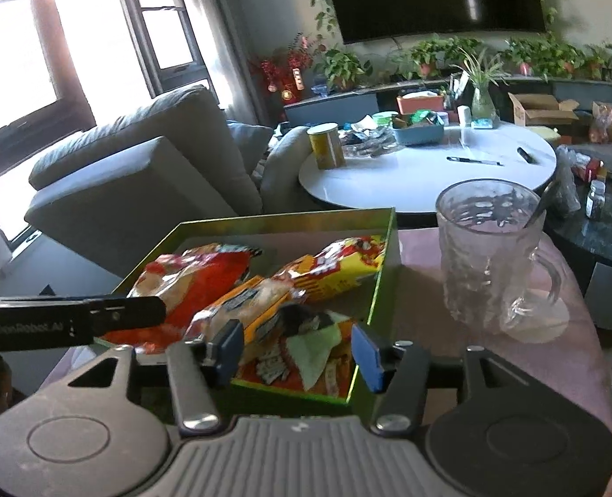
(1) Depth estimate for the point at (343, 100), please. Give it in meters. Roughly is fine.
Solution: roughly 2.1 m
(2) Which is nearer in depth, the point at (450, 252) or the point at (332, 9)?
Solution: the point at (450, 252)
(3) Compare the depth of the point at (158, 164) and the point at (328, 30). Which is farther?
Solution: the point at (328, 30)
